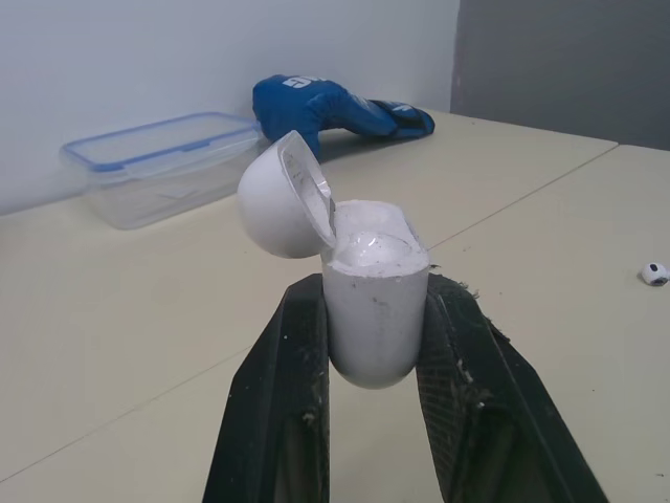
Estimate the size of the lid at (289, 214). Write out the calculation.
True span ≈ 2.0 cm
Endpoints: (262, 154), (309, 256)
Span in the image = sqrt((309 - 262)^2 + (256 - 154)^2) = 112 px
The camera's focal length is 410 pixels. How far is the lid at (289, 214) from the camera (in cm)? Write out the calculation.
Distance = focal length * true span / span in the image = 410 * 2.0 / 112 = 7.3 cm
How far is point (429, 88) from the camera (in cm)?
86.3
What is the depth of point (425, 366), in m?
0.079
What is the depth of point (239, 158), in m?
0.496
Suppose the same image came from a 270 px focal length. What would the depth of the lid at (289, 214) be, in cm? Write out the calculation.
Distance = focal length * true span / span in the image = 270 * 2.0 / 112 = 4.8 cm
